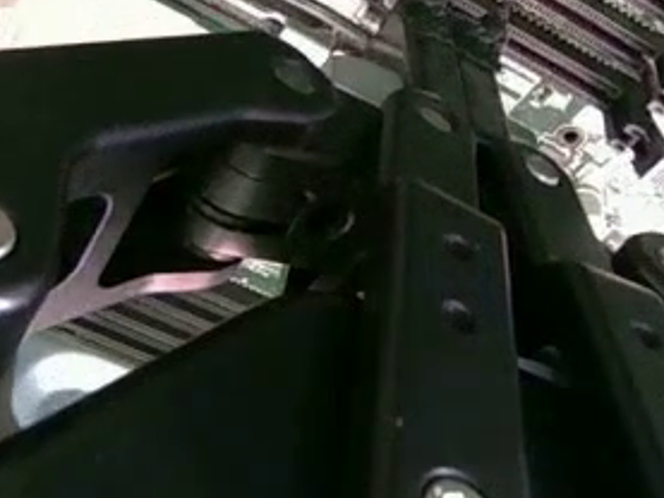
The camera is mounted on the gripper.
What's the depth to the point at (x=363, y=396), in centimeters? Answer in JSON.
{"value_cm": 7}
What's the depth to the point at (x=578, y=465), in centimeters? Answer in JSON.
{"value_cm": 8}
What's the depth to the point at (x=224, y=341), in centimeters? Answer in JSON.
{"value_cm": 8}
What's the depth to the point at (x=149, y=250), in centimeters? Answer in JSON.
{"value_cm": 11}
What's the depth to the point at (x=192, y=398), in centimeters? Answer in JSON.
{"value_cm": 7}
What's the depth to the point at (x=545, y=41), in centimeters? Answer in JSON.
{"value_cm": 16}
